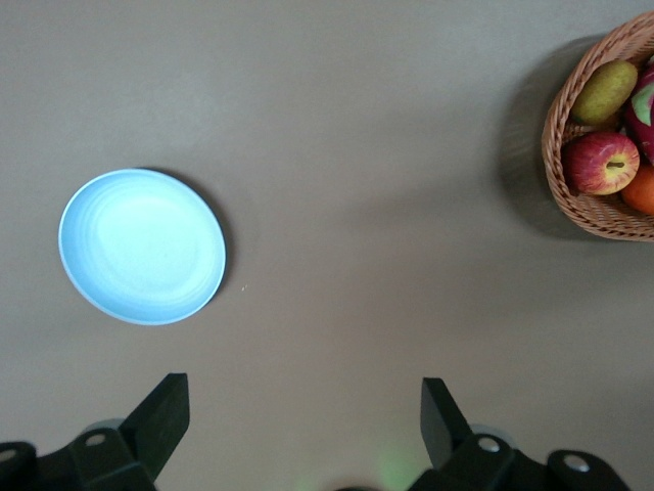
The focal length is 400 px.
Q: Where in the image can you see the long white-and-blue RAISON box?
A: I'd need a view that shows the long white-and-blue RAISON box, and this one doesn't.
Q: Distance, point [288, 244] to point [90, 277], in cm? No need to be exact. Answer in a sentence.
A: I'd say 25 centimeters.
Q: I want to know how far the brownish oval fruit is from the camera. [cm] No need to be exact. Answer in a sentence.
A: I'd say 41 centimeters.
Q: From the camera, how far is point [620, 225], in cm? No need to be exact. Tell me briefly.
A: 47 centimeters.
